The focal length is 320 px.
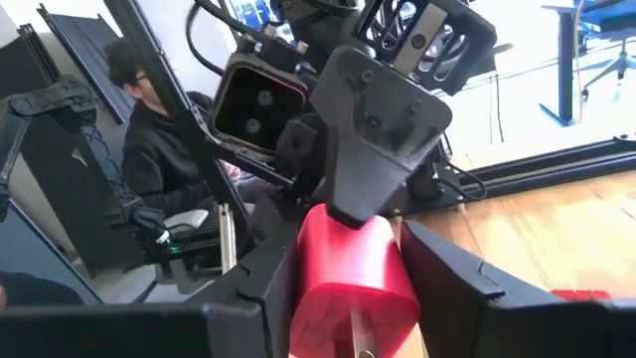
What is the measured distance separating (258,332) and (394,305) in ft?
0.127

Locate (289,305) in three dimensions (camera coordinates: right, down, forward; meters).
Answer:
(-0.009, 0.033, 0.083)

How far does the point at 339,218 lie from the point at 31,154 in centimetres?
266.3

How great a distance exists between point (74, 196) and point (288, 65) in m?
2.602

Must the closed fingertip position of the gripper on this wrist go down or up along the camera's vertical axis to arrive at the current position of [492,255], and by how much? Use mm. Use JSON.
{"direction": "down", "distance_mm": 86}

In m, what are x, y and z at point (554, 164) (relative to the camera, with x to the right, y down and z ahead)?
(0.399, -0.027, 0.552)

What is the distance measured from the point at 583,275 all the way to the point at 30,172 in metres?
2.779

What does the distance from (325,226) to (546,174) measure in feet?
1.859

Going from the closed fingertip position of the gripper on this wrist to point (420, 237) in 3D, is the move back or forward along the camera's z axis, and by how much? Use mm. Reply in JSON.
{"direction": "back", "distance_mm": 20}

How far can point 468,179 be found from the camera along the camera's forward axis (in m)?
0.581

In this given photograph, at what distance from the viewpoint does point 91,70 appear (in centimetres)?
184.3

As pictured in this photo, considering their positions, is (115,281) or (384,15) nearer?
(384,15)

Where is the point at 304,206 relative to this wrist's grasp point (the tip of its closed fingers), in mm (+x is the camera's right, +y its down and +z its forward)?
(-21, -4, 71)

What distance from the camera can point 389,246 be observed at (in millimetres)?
98

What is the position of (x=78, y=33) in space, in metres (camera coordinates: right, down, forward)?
(-1.443, -0.860, 1.863)

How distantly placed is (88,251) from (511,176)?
273.8 cm

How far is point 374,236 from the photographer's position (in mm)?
97

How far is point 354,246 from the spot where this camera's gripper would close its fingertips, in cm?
1.9

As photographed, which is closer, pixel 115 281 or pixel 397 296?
pixel 397 296

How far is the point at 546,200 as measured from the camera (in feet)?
1.645

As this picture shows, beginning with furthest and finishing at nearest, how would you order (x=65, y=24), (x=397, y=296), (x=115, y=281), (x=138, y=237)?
1. (x=115, y=281)
2. (x=65, y=24)
3. (x=138, y=237)
4. (x=397, y=296)

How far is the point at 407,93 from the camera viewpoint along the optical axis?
137 millimetres

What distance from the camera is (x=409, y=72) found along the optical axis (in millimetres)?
143

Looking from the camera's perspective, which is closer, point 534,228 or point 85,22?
point 534,228

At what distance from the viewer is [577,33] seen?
2.127 meters

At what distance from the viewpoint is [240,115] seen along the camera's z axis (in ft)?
0.610

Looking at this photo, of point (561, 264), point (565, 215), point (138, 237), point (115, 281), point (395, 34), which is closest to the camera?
point (395, 34)
